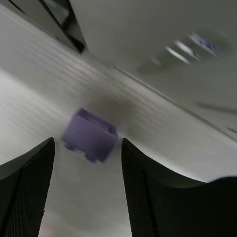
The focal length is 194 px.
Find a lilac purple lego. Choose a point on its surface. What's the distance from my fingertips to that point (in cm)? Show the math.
Where the fingertips would meet: pixel (87, 142), depth ≈ 14.9 cm
Lilac purple lego: pixel (89, 135), depth ≈ 11.7 cm
Ahead = object depth - fingertip depth = 11.7 - 14.9 = -3.2 cm
Right of the fingertips ≈ 0.3 cm
Down from the fingertips ≈ -0.8 cm
Distance = √(ahead² + right² + down²) = √((-3.2)² + 0.3² + (-0.8)²) = 3.3 cm
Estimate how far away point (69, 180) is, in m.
0.158
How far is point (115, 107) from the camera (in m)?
0.146
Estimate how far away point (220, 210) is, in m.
0.038
